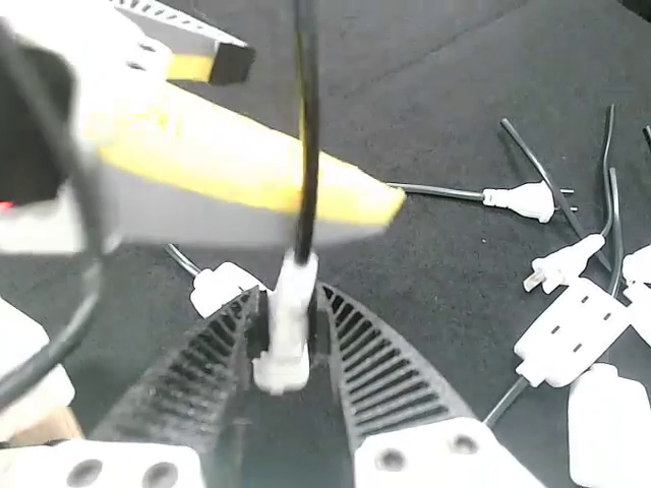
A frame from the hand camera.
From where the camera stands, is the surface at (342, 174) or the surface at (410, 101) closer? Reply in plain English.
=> Comparing the surface at (342, 174) with the surface at (410, 101), the nearer to the camera is the surface at (342, 174).
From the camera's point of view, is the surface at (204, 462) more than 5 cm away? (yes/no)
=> Yes
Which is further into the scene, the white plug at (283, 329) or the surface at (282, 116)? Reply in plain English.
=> Between the white plug at (283, 329) and the surface at (282, 116), the greater distance from the camera belongs to the surface at (282, 116).
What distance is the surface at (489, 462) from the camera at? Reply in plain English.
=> The camera sees the surface at (489, 462) at a depth of 7.3 cm.
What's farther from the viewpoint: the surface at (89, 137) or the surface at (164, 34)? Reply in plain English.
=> Between the surface at (89, 137) and the surface at (164, 34), the object deeper in the scene is the surface at (164, 34).
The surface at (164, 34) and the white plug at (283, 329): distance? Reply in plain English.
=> The distance separating the surface at (164, 34) and the white plug at (283, 329) is roughly 9.6 cm.
